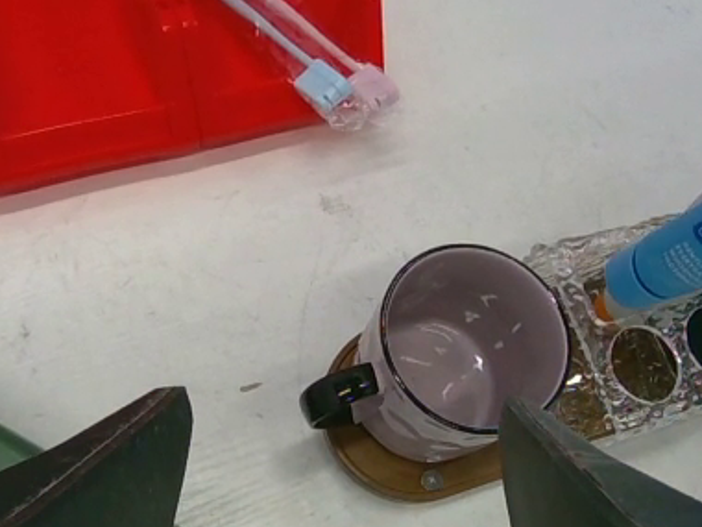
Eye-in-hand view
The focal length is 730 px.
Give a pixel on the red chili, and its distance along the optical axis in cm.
This image doesn't seem to have a red chili in it.
I need to know: is the spot at [119, 468] nearer the camera than the spot at [265, 309] is?
Yes.
I'm trying to figure out if the spot at [72, 206] or the brown oval tray @ [416, 470] is closer to the camera. Which? Reply in plain English.
It looks like the brown oval tray @ [416, 470] is nearer.
The purple mug — depth? Reply in plain English.
Approximately 39.7 centimetres.
